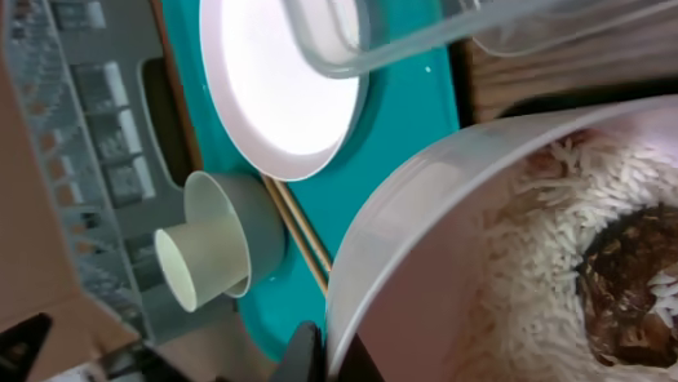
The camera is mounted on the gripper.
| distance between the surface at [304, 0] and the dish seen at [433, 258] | 0.22 m |
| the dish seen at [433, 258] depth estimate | 0.12 m |
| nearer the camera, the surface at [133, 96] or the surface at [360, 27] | the surface at [360, 27] |
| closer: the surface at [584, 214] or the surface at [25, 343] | the surface at [584, 214] |
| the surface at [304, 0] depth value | 0.27 m |
